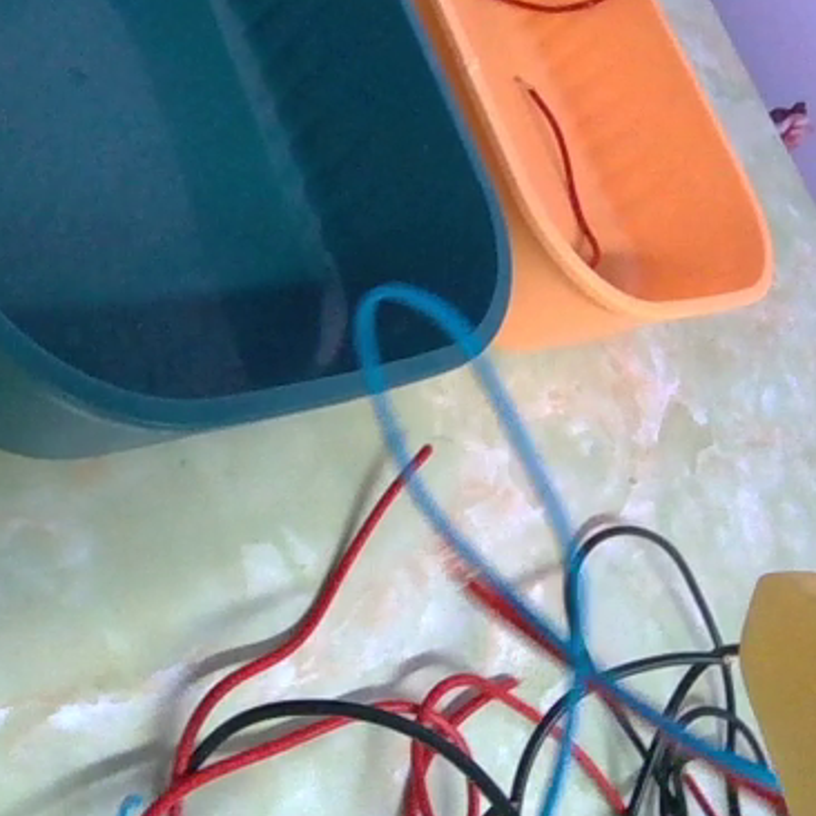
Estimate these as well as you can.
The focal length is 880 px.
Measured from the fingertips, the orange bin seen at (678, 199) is 33.6 cm away.
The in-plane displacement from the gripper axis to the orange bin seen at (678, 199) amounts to 15.1 cm right and 8.2 cm down.
